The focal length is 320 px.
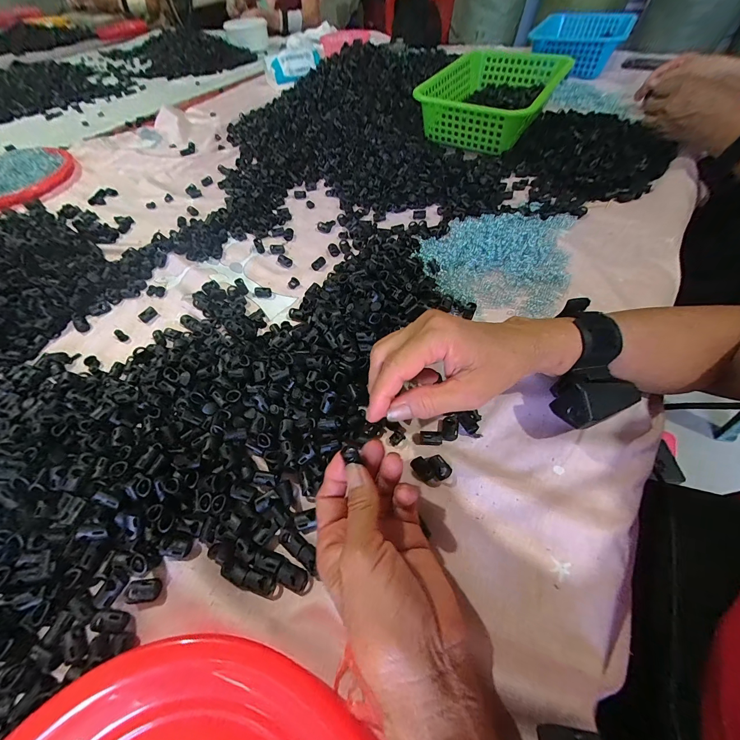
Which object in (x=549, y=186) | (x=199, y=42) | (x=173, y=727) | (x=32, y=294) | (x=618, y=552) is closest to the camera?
(x=173, y=727)

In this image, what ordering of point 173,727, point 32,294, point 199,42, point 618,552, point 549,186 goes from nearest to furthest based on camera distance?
point 173,727, point 618,552, point 32,294, point 549,186, point 199,42

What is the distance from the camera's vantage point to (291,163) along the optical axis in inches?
22.30

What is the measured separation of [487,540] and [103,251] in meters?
0.620

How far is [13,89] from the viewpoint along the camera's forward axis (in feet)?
2.756

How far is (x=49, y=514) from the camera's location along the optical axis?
24.4 centimetres

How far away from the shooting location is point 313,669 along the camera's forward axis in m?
0.198

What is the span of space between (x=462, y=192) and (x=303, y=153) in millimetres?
311

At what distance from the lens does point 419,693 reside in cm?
14.5

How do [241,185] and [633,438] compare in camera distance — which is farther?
[241,185]

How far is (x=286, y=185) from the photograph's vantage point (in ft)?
1.784

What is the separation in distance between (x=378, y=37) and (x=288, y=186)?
0.894m

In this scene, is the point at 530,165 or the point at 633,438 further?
the point at 530,165

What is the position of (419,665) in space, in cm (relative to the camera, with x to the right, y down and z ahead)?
(2.4, 14.0, 15.0)

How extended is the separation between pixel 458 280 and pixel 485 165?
0.828ft

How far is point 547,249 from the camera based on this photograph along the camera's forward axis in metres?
0.406

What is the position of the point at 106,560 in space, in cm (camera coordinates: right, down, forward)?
(-19.3, 13.9, 23.1)

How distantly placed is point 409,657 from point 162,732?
0.167m

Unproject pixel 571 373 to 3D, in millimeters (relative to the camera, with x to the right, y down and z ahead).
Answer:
(168, 3, 262)

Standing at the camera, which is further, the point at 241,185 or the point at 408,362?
the point at 241,185

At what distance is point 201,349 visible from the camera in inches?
13.16

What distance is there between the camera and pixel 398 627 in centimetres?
15.3

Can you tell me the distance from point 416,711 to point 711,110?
739mm
